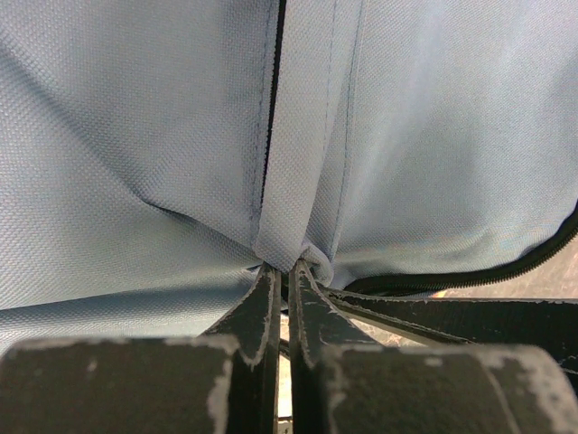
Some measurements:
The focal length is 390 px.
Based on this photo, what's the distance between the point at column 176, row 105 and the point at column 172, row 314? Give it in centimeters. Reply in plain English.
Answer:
It's about 7.9 centimetres.
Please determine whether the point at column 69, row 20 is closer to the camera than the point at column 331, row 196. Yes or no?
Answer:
yes
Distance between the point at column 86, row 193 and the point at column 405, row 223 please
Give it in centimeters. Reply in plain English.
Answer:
They're about 13.6 centimetres apart.
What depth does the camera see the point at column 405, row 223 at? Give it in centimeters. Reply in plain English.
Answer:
Roughly 18.7 centimetres from the viewpoint.
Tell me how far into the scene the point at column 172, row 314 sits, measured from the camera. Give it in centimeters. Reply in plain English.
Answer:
It's roughly 15.2 centimetres from the lens.
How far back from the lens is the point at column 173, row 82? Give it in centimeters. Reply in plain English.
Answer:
Looks like 12.4 centimetres.
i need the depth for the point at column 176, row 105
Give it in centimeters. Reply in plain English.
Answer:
About 12.7 centimetres from the camera.
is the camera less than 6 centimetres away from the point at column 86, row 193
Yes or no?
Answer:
no
